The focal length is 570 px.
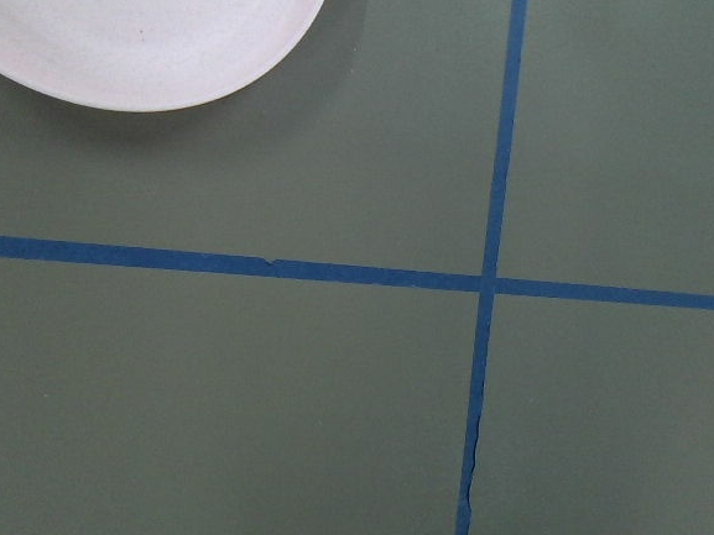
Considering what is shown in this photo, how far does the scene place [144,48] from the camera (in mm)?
280

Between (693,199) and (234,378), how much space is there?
1.072 feet

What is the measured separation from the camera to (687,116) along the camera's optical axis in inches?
15.20

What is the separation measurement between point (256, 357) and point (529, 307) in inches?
6.77

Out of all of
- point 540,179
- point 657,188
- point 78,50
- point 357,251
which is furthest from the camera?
point 657,188

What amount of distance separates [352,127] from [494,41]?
4.06 inches

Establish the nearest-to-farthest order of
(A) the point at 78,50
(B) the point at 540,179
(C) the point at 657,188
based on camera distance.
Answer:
1. (A) the point at 78,50
2. (B) the point at 540,179
3. (C) the point at 657,188

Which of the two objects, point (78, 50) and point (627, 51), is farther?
point (627, 51)

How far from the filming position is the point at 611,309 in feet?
1.25

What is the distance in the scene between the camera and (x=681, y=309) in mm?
397

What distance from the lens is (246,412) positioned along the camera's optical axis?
0.31 meters

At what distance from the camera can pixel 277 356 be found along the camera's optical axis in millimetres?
316

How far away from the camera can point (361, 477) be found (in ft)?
1.10

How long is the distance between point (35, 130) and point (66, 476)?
0.562 feet

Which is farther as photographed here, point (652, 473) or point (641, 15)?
point (652, 473)

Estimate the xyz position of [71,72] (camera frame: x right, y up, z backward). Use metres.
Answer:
(-0.129, 0.088, -0.262)

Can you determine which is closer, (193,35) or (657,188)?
(193,35)

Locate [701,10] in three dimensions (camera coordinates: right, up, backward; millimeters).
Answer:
(230, 172, -383)

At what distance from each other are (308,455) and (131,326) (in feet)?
0.40

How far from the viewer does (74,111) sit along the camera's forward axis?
0.28 m

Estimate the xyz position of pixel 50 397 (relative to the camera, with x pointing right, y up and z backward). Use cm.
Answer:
(-15.2, -6.4, -28.4)

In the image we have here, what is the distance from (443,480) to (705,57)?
33.1 centimetres

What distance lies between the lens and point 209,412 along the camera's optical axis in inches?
12.11
